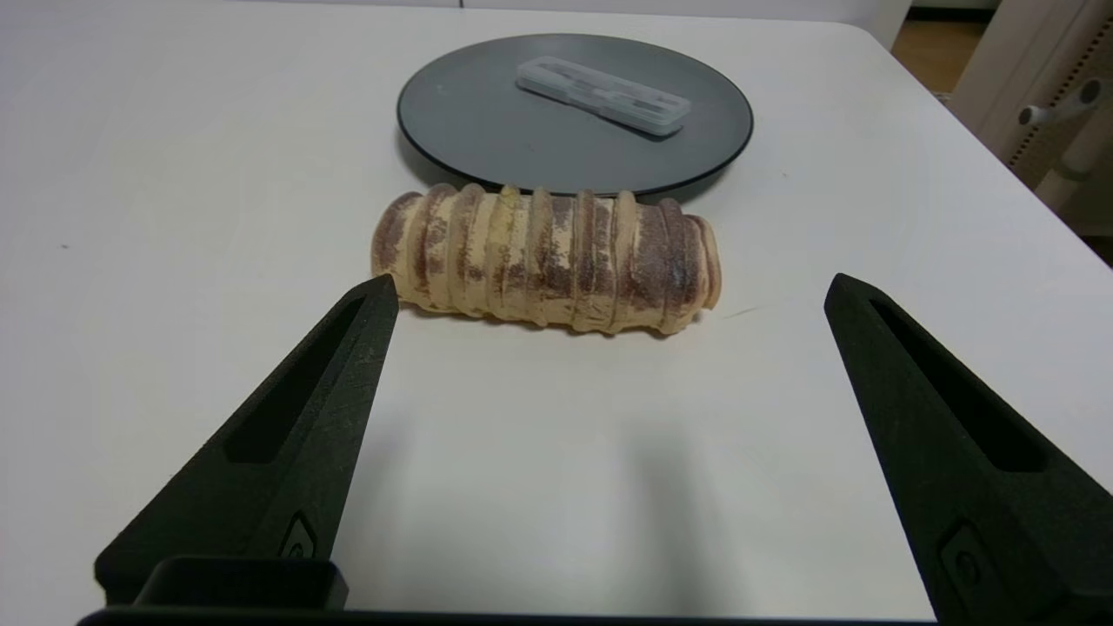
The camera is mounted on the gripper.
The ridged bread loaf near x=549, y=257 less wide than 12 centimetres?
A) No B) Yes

B) Yes

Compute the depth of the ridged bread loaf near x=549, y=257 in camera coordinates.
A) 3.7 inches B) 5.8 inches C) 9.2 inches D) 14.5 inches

C) 9.2 inches

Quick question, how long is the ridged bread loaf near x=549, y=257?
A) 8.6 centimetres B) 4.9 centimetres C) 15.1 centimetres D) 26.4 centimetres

C) 15.1 centimetres

